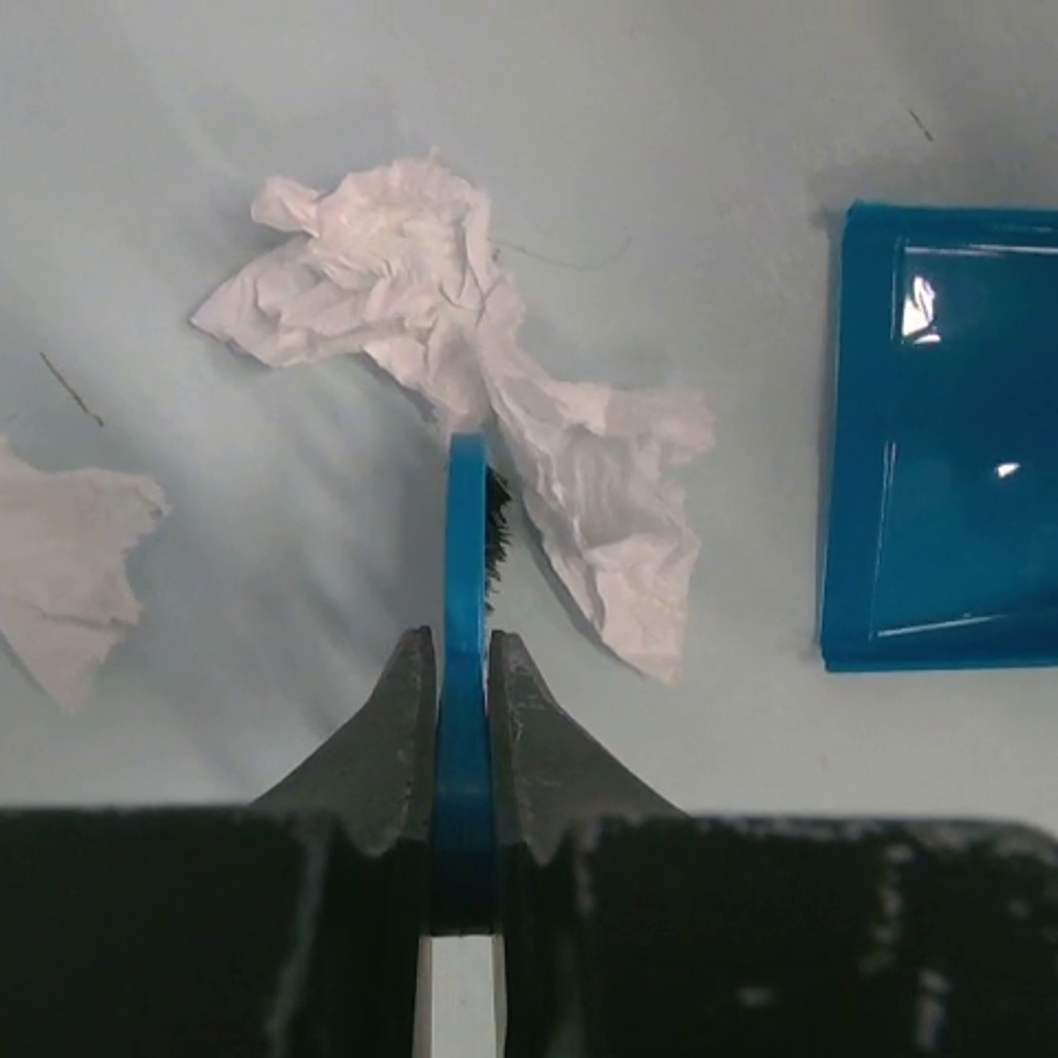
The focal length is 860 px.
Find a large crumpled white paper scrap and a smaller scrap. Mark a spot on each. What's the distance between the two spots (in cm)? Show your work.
Large crumpled white paper scrap: pixel (468, 400), depth ≈ 23.8 cm
Smaller scrap: pixel (18, 541), depth ≈ 23.7 cm
Gap in the image plane ≈ 13.0 cm
Depth gap = 23.8 − 23.7 = 0.1 cm
Distance = √(gap in the image plane² + depth gap²) = √(13.0² + 0.1²) = 13.0 cm
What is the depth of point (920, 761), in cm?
26.2
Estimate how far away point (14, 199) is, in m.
0.227
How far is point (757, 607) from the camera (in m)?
0.251
